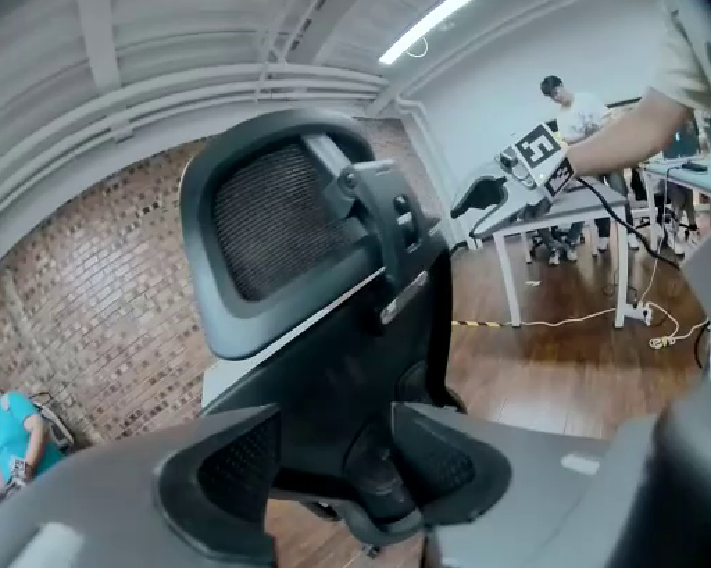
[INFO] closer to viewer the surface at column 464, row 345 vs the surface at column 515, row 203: The surface at column 515, row 203.
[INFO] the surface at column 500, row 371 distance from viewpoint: 1.1 m.
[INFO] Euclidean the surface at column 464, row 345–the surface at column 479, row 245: 2.1 m.
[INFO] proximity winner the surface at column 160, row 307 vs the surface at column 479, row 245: The surface at column 160, row 307.
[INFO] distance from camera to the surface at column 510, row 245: 2.5 m.
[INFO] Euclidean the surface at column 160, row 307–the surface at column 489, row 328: 2.3 m.
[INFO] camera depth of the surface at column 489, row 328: 1.4 m.
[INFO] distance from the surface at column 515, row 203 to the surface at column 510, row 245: 3.0 m.
